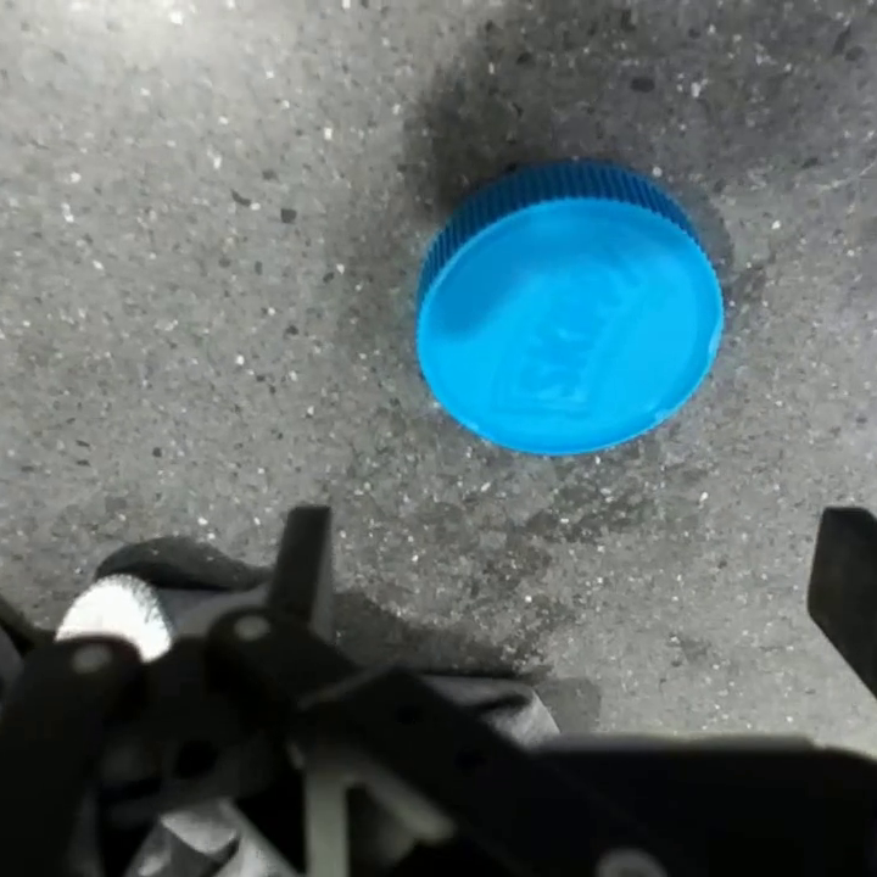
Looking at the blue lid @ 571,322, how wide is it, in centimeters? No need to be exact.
7

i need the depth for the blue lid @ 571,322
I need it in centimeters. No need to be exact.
21

